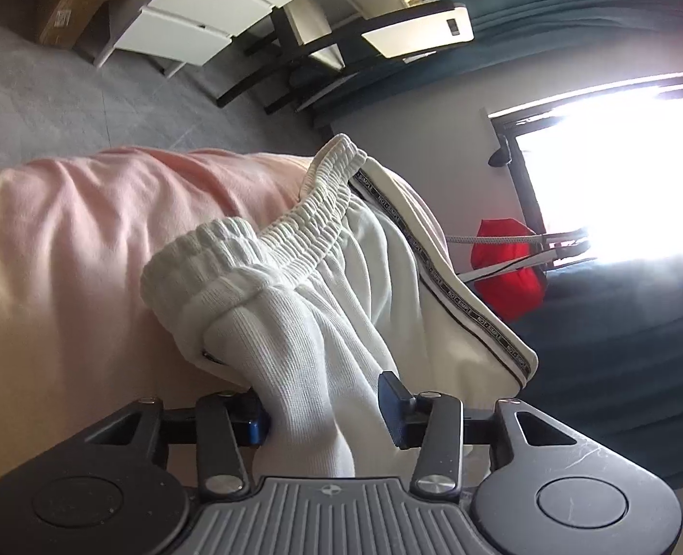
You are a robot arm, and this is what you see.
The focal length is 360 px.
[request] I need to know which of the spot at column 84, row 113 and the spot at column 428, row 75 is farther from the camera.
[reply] spot at column 428, row 75
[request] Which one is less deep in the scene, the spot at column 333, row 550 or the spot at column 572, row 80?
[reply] spot at column 333, row 550
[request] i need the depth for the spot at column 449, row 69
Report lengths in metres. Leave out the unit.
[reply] 1.57
